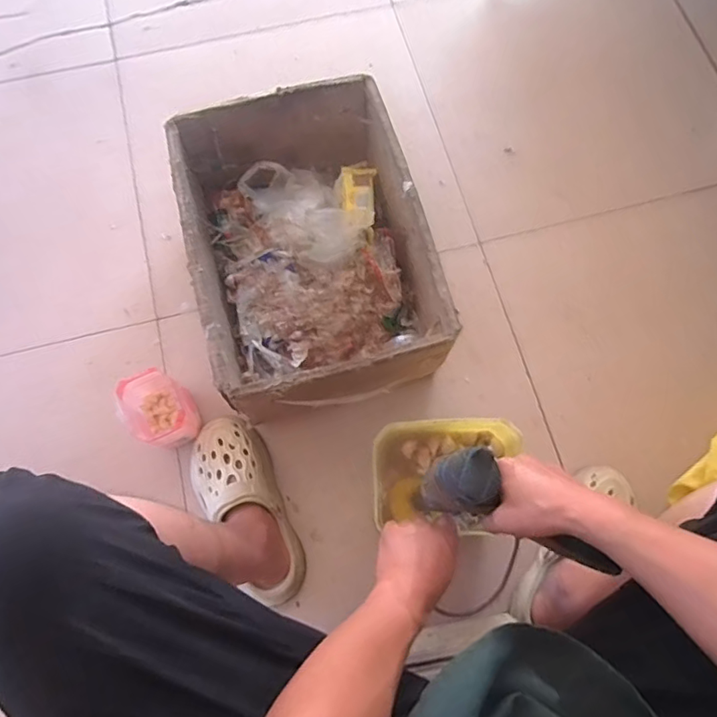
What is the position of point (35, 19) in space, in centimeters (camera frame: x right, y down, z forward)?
(-69.0, -72.5, 109.7)

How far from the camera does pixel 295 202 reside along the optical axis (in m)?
0.825

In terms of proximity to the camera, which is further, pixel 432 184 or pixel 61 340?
pixel 432 184

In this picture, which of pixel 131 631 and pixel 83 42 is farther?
pixel 83 42

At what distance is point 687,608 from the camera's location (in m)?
0.382

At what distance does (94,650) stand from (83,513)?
0.298ft

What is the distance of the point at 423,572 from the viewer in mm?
534

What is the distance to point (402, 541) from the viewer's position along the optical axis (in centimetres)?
56.4

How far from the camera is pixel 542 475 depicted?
0.502 m

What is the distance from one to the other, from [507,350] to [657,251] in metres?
0.326

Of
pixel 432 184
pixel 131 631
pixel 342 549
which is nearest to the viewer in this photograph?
pixel 131 631

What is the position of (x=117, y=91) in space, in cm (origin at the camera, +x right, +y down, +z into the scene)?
(-47.7, -52.8, 101.8)

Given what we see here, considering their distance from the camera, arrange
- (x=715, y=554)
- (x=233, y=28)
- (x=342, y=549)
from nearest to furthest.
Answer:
(x=715, y=554), (x=342, y=549), (x=233, y=28)

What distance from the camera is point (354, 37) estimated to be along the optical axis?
108.3 cm

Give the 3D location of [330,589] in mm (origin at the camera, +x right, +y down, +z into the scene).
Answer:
(-42, 348, 773)

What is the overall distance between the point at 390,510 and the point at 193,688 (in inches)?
14.10

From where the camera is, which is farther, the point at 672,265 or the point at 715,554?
the point at 672,265

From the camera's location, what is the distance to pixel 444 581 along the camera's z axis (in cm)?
54.0

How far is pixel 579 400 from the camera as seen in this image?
856mm

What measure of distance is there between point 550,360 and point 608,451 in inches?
6.74

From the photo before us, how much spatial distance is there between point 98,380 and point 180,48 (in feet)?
2.325

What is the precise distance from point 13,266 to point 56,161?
225mm

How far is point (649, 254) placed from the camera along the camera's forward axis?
0.906 meters
